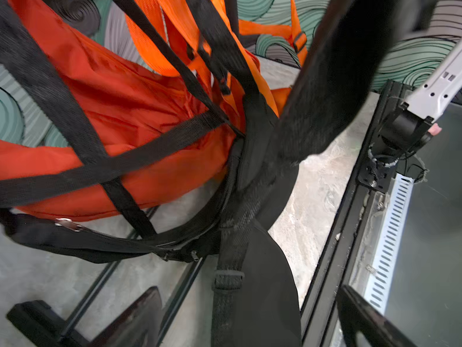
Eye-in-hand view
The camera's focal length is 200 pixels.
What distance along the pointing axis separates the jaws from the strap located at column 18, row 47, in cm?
Counting only the direction the gripper points, the strap located at column 18, row 47 is ahead of the jaw tips by 10 centimeters.
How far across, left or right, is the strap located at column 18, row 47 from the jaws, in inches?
The off-center distance of the strap located at column 18, row 47 from the gripper centerline is 6 inches left.
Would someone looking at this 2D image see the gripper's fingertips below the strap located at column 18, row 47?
Yes.
